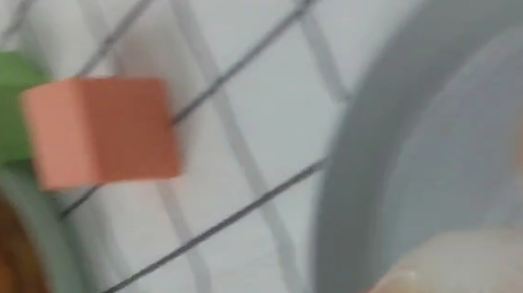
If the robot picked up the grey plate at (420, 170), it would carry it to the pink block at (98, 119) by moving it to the left in the frame.
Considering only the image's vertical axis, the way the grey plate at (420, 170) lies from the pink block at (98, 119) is down.
